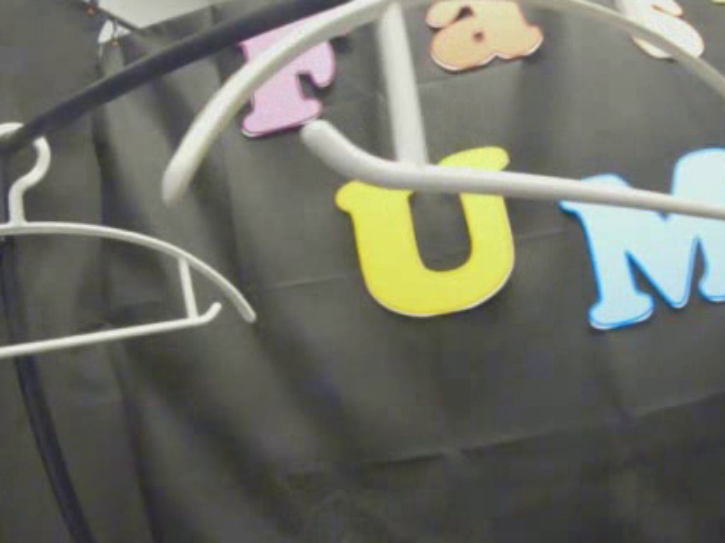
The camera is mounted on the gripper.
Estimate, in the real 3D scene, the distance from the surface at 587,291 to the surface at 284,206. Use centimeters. 57.7
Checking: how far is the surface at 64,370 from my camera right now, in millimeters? 872
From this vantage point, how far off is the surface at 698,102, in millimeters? 889
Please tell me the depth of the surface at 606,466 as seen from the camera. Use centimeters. 81.5
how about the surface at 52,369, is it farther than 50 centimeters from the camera Yes
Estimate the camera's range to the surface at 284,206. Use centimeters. 103.4
